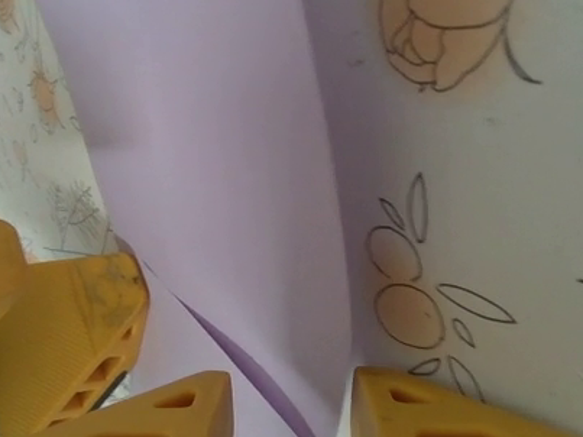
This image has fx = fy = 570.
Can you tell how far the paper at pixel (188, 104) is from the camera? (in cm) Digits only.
10.7
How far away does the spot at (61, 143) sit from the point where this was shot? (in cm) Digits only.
17.2
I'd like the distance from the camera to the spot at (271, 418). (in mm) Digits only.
127
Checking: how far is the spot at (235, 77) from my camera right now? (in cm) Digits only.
9.4
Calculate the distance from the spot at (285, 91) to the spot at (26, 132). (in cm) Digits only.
14.0
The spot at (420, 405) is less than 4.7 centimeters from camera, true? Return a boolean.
false
